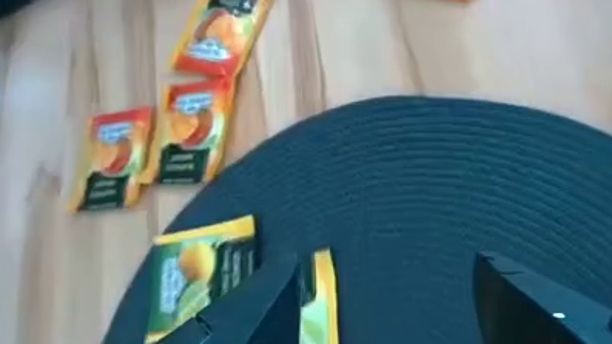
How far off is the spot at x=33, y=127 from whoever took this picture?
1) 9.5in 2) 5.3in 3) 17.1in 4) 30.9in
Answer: 3
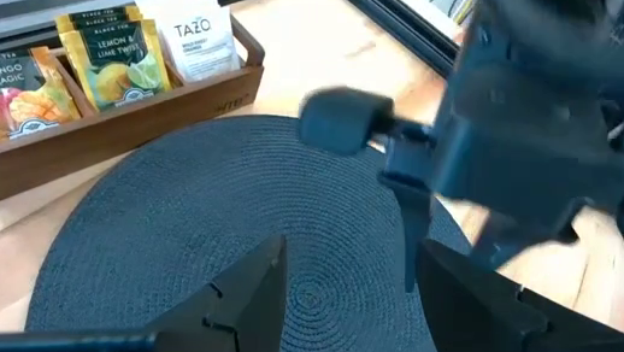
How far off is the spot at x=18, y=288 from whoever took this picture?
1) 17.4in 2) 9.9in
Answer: 2
